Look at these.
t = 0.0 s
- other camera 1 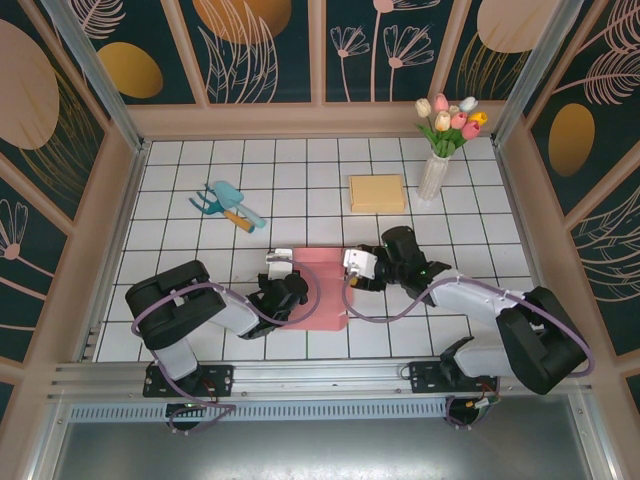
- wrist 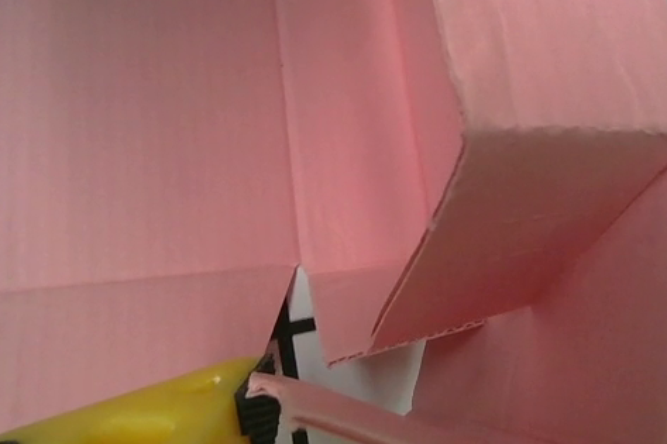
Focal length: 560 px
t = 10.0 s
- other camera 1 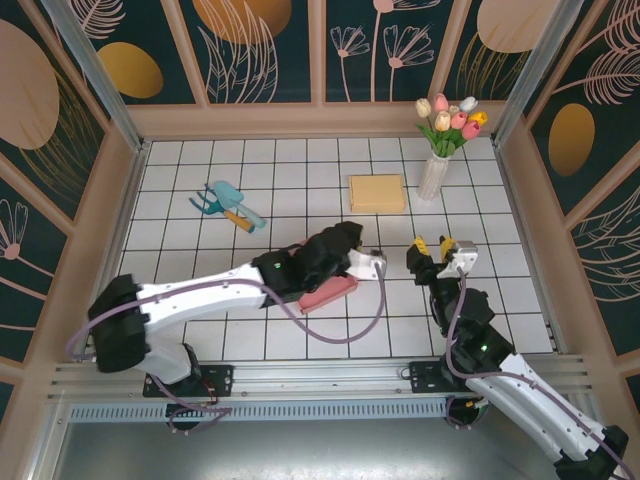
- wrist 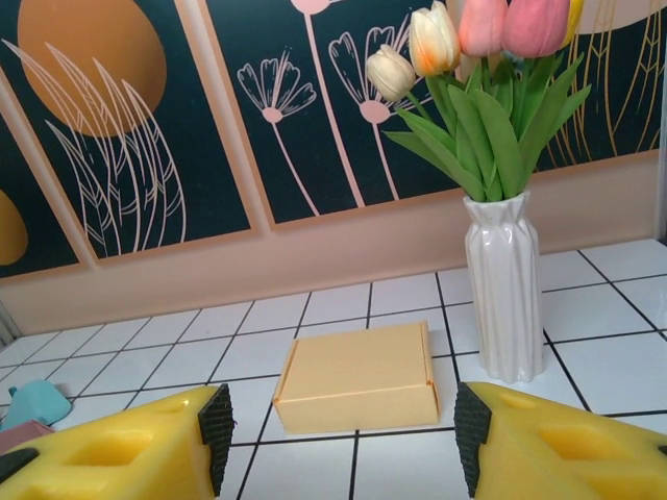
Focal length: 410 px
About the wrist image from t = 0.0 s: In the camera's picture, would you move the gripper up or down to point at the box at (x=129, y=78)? up
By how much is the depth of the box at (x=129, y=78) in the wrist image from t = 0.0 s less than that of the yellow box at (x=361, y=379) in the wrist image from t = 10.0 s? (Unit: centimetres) 23.7 cm
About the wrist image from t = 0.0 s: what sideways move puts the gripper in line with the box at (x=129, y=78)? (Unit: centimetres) left by 7.9 cm
